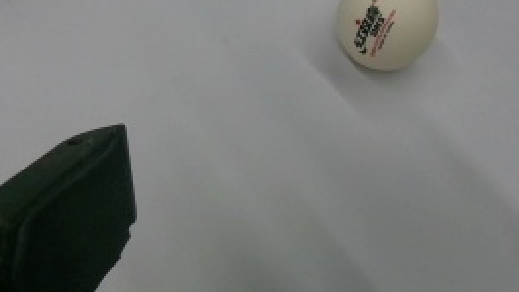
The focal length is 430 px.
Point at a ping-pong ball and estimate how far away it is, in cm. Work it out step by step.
Pixel: (388, 10)
Edge pixels: (337, 19), (437, 19)
Size in pixels = 437 - 337 = 100 px
True size ≈ 3.7 cm
Depth = focal length × true size / size in pixels = 430 × 3.7 / 100 = 15.9 cm
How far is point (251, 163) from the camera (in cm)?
15.4
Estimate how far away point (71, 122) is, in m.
0.15
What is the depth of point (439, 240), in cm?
15.1
